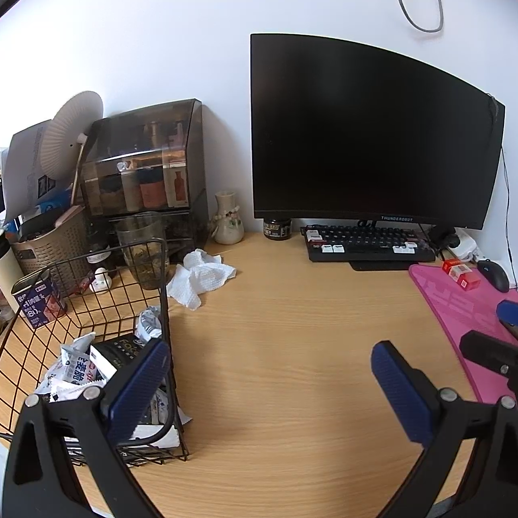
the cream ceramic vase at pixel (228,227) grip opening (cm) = 6
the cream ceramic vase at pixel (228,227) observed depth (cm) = 53
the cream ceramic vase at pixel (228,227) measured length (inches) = 5
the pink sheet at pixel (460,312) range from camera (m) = 0.35
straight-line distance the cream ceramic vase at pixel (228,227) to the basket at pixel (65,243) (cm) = 35
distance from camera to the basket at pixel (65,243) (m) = 0.35
